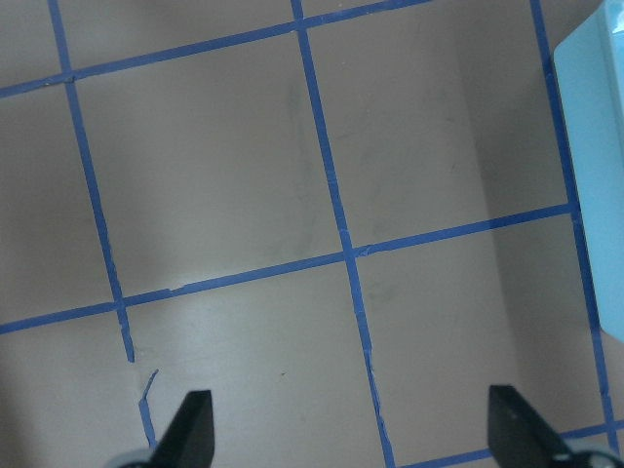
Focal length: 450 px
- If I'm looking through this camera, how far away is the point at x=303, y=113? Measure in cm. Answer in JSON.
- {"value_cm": 46.1}
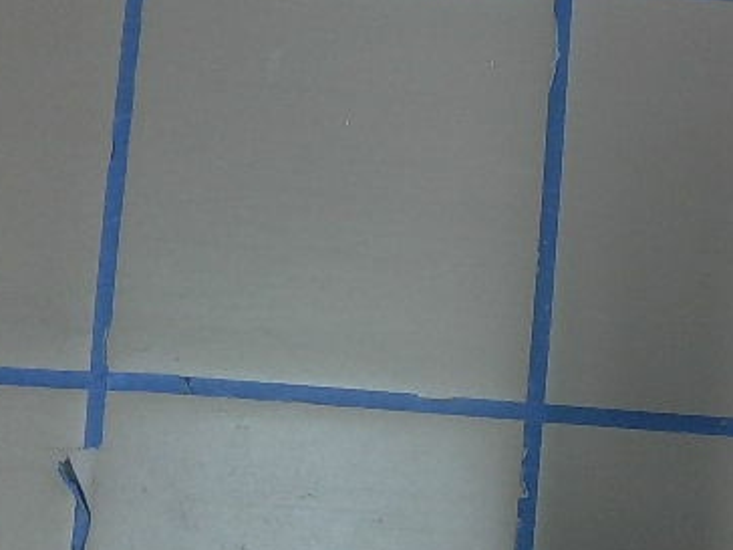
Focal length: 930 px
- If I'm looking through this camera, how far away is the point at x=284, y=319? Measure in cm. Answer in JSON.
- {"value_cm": 51.8}
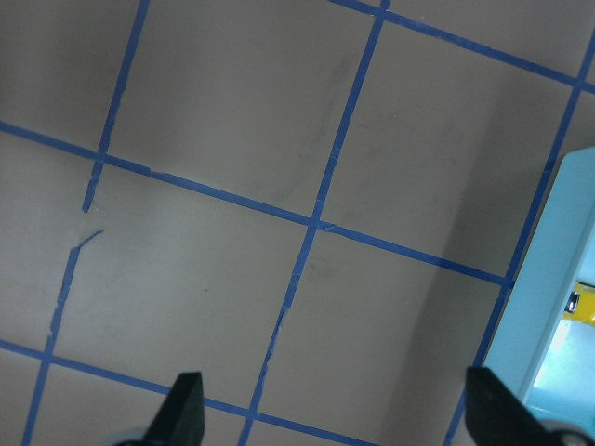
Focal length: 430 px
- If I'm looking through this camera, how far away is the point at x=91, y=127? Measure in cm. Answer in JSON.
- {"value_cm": 46.8}
